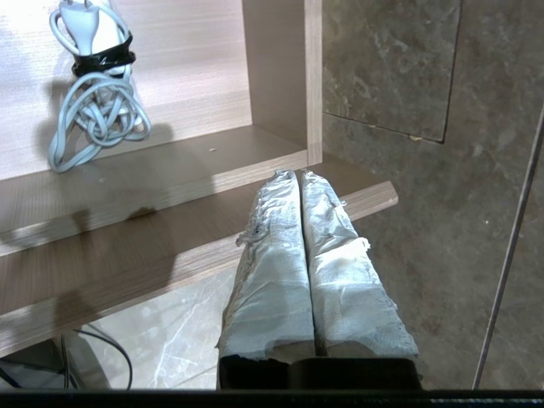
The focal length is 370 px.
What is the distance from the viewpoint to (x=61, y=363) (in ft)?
1.619

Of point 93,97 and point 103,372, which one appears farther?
point 103,372

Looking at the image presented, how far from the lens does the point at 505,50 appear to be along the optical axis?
10.87 inches

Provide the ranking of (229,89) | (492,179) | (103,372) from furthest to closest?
(103,372), (229,89), (492,179)

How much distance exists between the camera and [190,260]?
0.241 meters

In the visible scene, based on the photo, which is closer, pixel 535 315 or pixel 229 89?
pixel 535 315

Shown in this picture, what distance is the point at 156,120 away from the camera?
376 mm

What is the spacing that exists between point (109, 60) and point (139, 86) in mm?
55

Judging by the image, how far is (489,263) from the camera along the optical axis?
13.27 inches

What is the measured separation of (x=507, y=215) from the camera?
30.9 centimetres

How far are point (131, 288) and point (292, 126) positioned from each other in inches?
8.50

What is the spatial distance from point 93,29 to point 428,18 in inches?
11.13

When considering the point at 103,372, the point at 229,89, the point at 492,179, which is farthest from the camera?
the point at 103,372

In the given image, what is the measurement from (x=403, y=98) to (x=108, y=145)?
0.976 feet

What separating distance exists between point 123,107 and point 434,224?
32.5 cm

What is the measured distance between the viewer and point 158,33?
0.347 metres

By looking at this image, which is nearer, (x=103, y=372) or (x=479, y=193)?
(x=479, y=193)

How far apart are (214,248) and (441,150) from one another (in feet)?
0.785

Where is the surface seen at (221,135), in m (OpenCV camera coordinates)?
(-0.056, -0.075, 0.402)

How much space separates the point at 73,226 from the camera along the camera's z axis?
0.265 meters

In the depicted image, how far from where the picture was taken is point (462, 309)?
0.380 m

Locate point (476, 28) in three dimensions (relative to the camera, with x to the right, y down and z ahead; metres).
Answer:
(0.162, -0.140, 0.290)

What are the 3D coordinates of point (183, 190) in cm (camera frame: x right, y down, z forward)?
(-7.4, -1.2, 30.1)
